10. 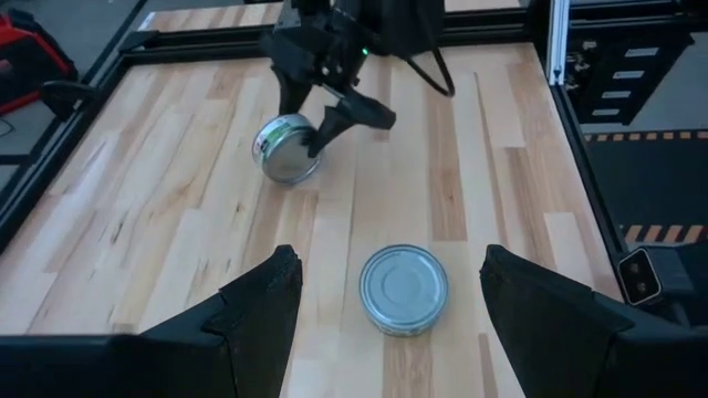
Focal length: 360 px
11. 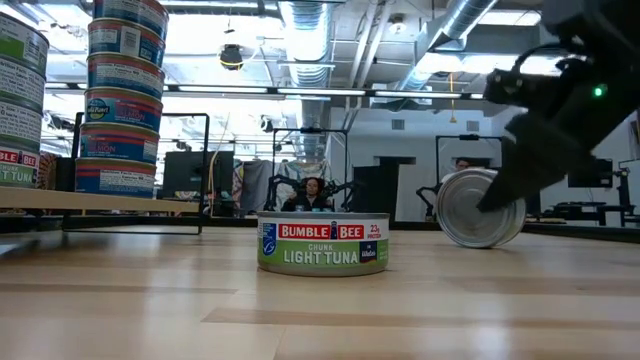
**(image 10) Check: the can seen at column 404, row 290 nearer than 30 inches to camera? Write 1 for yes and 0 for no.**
1

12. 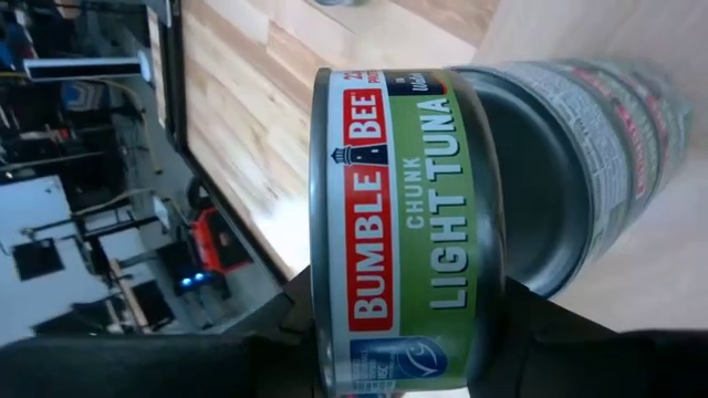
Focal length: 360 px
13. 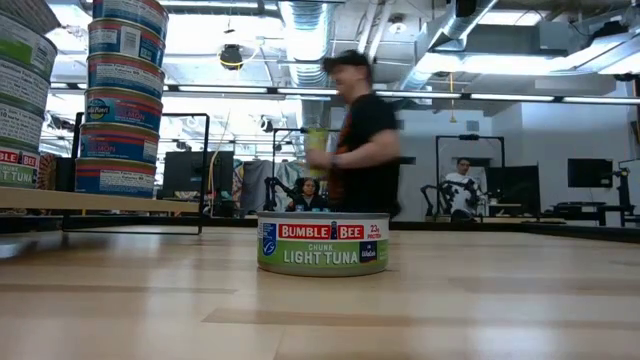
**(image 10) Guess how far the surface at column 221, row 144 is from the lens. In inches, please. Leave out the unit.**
21.0

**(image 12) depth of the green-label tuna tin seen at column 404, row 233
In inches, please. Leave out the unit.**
2.4

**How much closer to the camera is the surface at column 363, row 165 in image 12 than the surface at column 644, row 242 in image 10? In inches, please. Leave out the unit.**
47.8

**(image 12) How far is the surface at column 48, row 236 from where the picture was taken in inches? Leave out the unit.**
151.2

